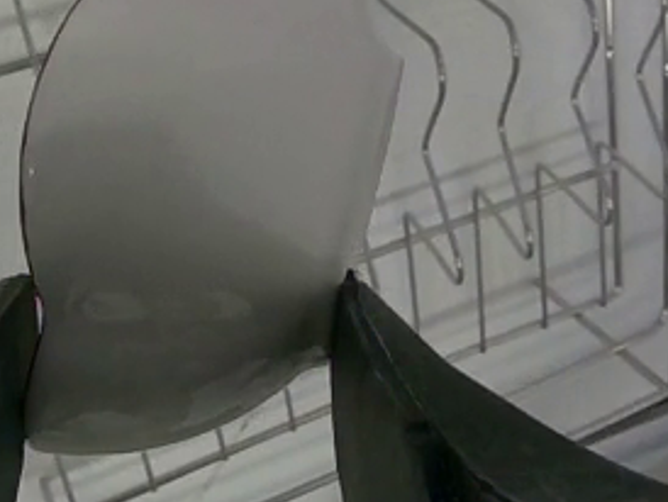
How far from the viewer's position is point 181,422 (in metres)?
0.143

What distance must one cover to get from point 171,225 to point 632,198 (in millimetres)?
362

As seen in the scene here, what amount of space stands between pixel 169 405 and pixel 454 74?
0.903ft

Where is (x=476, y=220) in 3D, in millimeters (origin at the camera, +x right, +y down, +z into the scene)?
(59, -14, 419)

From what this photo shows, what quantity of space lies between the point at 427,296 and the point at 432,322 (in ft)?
0.042

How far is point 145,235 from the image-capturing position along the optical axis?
0.133m

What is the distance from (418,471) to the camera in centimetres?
8.3

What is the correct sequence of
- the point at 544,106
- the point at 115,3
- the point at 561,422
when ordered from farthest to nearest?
the point at 561,422, the point at 544,106, the point at 115,3

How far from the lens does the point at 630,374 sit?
50.6cm

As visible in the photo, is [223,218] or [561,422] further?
[561,422]

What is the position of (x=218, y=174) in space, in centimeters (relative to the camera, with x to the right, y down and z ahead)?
(-1.7, -1.1, 13.6)

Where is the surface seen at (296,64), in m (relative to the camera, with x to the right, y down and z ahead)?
(-0.006, -0.028, 0.140)

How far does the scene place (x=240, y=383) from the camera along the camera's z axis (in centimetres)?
14.4

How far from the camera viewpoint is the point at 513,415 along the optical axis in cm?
9.7

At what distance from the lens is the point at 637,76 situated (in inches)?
16.90

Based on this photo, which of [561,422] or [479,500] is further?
[561,422]

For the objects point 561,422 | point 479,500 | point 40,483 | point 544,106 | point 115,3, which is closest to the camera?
point 479,500

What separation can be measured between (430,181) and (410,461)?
0.322 m

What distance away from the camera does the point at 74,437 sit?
138mm

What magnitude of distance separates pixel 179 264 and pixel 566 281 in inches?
13.73

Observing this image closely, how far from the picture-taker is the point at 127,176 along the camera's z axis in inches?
5.16

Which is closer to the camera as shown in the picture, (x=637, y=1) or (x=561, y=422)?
(x=637, y=1)

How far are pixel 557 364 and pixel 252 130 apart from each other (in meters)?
0.368
